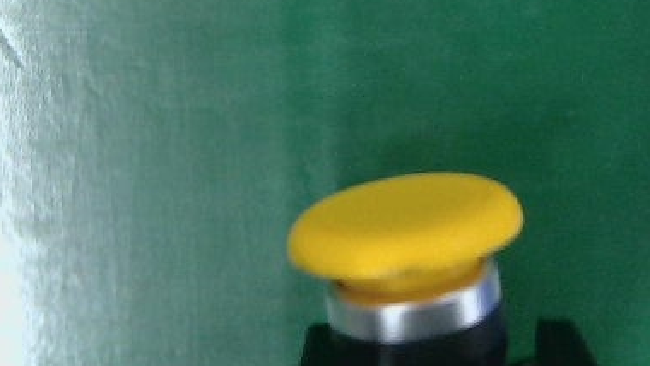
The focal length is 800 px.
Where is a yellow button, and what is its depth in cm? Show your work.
Pixel: (409, 236)
Opposite edges: (289, 252), (520, 224)
Apparent size = sqrt((520 - 289)^2 + (252 - 224)^2) = 233 px
True size: about 4.3 cm
Depth = focal length * true size / apparent size = 800 * 4.3 / 233 = 14.8 cm
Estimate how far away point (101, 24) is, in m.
0.167
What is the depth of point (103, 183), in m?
0.171
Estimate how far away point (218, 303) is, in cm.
17.4
